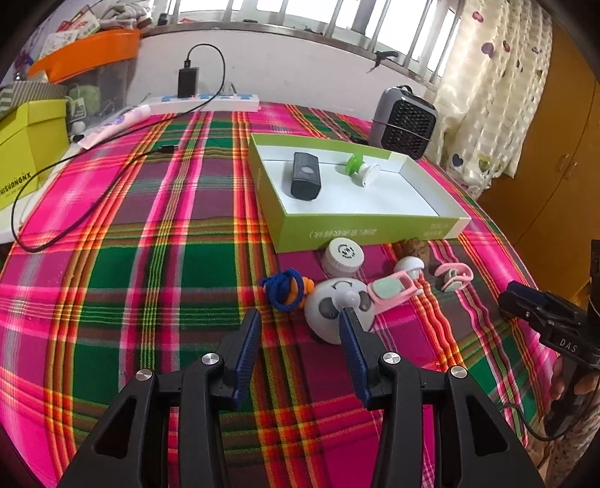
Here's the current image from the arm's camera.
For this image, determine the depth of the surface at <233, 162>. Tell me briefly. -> I'd estimate 23.9 cm.
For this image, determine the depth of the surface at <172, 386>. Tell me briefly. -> I'd estimate 6.2 cm.
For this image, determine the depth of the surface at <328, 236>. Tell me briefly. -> I'd estimate 16.7 cm.
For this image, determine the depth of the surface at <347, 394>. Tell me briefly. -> I'd estimate 11.1 cm.
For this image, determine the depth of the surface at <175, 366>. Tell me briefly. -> I'd estimate 10.0 cm.
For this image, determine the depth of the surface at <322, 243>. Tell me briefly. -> I'd estimate 17.2 cm.
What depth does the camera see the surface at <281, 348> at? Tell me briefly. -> Depth: 12.3 cm.
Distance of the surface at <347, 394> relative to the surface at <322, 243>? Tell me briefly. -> Close to 10.7 cm.
